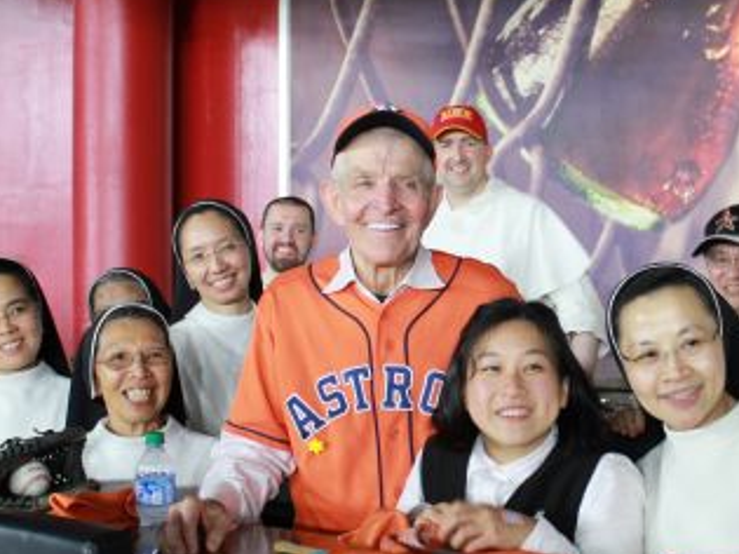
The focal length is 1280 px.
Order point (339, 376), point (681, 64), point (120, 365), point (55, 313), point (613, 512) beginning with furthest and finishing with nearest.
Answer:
point (55, 313)
point (681, 64)
point (120, 365)
point (339, 376)
point (613, 512)

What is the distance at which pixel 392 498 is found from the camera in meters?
2.57

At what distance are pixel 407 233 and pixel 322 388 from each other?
361 mm

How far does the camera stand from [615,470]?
228 centimetres

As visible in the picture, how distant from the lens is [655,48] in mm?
5616

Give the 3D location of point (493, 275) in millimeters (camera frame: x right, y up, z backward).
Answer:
(270, 3, -2780)

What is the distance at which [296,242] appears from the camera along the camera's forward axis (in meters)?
5.02

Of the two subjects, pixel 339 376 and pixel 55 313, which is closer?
pixel 339 376

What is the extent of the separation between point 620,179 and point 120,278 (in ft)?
7.96

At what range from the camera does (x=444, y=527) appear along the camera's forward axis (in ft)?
6.89

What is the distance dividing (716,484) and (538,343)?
1.35 ft

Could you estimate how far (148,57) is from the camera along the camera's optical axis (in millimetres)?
6920

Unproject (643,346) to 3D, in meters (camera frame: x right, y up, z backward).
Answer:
(0.49, -0.12, -2.25)

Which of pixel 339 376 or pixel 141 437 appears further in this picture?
pixel 141 437

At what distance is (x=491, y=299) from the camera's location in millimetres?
2714

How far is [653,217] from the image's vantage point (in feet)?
18.5

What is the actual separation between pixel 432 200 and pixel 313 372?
17.0 inches

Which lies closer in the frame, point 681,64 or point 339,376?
point 339,376

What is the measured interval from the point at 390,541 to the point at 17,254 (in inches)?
224

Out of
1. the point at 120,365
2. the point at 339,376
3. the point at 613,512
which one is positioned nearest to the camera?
the point at 613,512

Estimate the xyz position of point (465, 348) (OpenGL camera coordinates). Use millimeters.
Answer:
(182, -136, -2426)

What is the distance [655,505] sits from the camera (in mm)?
2287

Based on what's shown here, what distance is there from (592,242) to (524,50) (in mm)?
976
